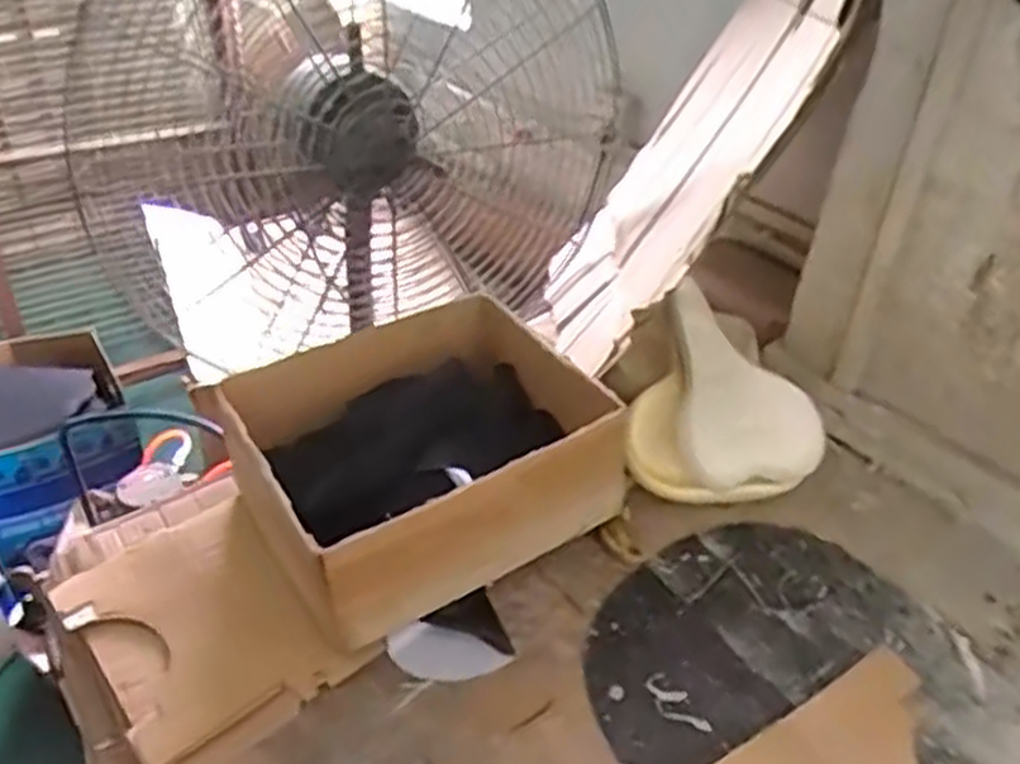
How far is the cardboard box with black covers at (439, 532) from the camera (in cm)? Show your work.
Edge pixels: (278, 558), (609, 388)
True size ≈ 37.6 cm
Apparent size = √((609 - 278)² + (558 - 388)²) = 372 px
Focal length ≈ 920 px
Depth = focal length × true size / apparent size = 920 × 37.6 / 372 = 93.0 cm
